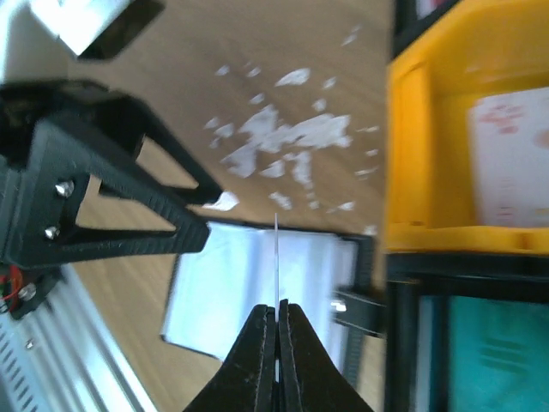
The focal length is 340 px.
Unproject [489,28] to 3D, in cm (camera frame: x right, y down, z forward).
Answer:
(10.7, -8.9, 16.6)

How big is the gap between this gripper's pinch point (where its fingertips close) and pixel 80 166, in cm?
9.5

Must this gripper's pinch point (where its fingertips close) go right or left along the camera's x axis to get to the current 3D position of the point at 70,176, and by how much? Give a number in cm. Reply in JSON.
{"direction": "left", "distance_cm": 8.0}

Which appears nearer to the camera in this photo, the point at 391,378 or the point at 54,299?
the point at 391,378

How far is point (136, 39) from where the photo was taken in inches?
14.33

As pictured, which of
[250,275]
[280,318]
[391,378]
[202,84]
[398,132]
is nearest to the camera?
[280,318]

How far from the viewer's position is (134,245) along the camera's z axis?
151 mm

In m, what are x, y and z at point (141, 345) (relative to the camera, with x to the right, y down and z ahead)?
(-0.113, 0.116, 0.280)

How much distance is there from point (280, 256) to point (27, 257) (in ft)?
0.477

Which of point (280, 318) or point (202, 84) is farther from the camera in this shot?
point (202, 84)

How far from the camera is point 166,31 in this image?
1.143ft

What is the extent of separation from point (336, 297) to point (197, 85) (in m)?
0.230

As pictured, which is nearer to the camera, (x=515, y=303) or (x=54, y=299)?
(x=515, y=303)

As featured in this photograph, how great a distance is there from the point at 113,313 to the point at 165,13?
1.014 ft

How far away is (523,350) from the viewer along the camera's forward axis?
0.176 m

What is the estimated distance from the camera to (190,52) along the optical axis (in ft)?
1.077

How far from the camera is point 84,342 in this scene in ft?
0.999

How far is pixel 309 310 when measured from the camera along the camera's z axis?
0.720 feet

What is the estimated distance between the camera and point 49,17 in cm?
13.4

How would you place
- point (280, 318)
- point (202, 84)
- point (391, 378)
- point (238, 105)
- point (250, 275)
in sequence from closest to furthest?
1. point (280, 318)
2. point (391, 378)
3. point (250, 275)
4. point (238, 105)
5. point (202, 84)

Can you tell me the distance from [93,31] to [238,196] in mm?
157

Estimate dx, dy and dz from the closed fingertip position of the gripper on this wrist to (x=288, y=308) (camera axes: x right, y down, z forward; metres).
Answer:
(0.003, -0.007, -0.008)

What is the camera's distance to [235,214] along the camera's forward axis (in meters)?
0.271

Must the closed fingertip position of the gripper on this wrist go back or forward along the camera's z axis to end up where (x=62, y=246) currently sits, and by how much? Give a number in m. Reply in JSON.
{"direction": "forward", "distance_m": 0.045}

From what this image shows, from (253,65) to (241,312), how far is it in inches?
8.18

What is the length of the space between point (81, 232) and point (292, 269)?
0.426ft

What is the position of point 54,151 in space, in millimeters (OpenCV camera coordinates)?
(-81, -21, 122)
